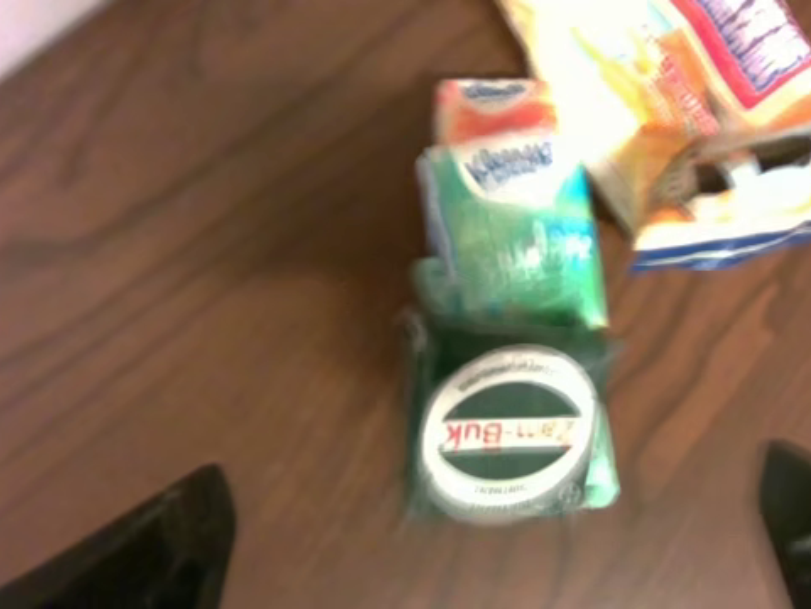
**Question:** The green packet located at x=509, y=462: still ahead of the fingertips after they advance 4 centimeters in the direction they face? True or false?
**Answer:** true

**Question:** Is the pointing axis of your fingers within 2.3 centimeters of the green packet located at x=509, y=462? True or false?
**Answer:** false

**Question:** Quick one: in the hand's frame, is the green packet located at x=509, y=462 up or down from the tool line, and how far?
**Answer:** down 5.2 centimeters

